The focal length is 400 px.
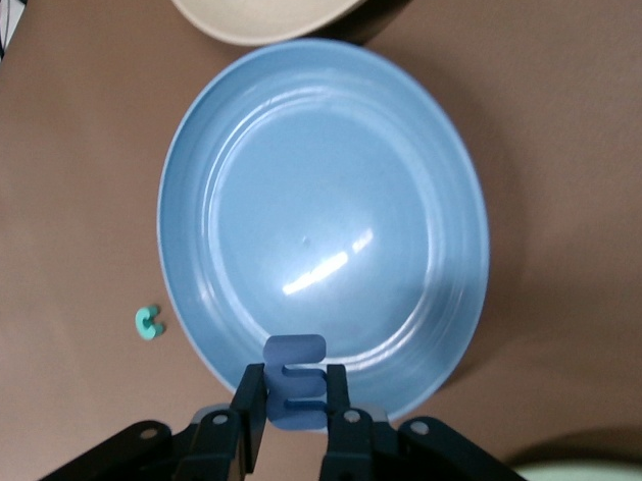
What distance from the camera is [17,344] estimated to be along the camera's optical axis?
44.8cm

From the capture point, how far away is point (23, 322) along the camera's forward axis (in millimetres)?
432

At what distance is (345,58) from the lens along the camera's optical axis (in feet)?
0.581

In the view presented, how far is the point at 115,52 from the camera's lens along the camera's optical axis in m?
0.297

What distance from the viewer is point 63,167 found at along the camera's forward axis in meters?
0.353

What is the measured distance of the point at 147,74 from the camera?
0.282 m

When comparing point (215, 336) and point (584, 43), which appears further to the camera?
point (215, 336)

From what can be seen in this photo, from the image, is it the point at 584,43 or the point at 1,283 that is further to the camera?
the point at 1,283

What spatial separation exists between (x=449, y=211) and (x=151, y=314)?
0.240 metres

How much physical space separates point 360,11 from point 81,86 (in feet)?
0.836

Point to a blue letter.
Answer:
[296,380]

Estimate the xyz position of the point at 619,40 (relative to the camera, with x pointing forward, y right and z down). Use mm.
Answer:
(146, 111, -75)

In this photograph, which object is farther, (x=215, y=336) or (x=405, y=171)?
(x=215, y=336)

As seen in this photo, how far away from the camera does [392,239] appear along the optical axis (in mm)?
197

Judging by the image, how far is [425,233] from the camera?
0.187m

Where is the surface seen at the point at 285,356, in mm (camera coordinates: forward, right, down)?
(141, -13, 41)

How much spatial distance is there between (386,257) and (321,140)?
7.1 centimetres

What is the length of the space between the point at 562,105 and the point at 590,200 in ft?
0.130
